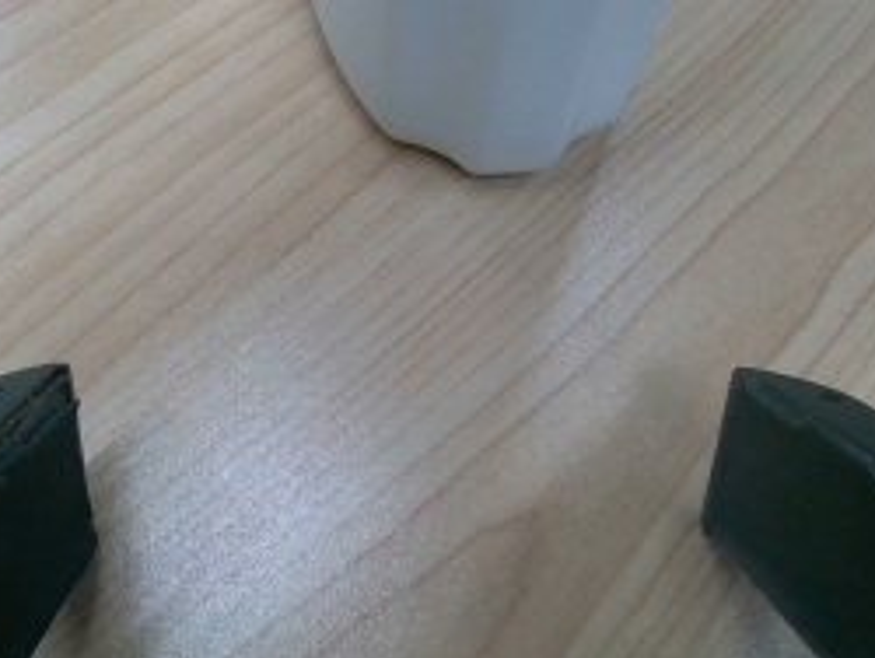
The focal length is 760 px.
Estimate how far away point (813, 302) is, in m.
0.118
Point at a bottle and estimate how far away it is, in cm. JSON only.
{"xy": [488, 78], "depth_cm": 10.9}
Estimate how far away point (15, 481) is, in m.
0.073
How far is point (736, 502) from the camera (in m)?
0.087
